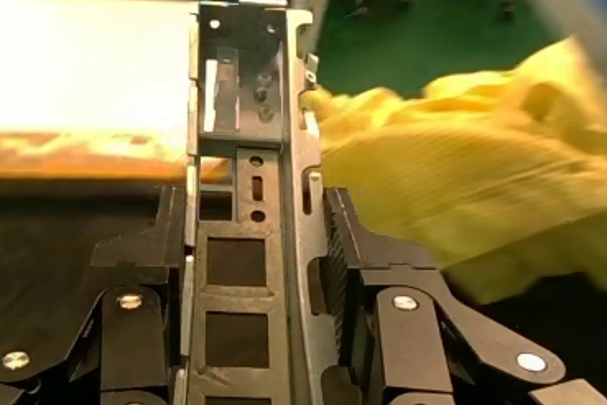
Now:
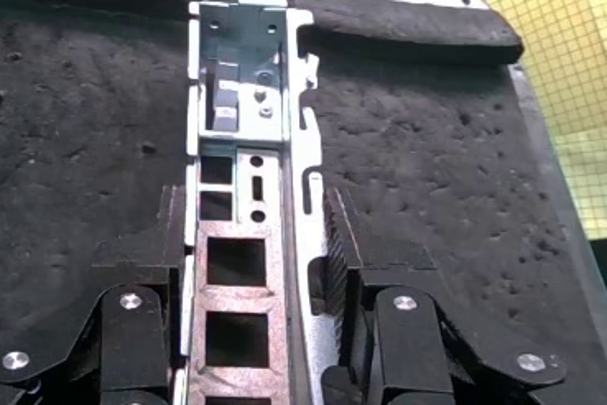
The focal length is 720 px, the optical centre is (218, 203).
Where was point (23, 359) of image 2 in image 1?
on the gripper
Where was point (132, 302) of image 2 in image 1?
on the gripper
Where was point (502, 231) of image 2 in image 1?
hidden
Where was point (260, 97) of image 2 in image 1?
moved
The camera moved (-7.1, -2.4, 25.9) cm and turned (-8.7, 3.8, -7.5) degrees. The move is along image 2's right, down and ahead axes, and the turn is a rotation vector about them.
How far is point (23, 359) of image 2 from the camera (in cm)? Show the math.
In image 1: it moves with the camera, so can't triangulate
Depth ≈ 10.3 cm
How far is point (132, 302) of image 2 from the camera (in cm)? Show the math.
In image 1: it moves with the camera, so can't triangulate
Depth ≈ 11.3 cm
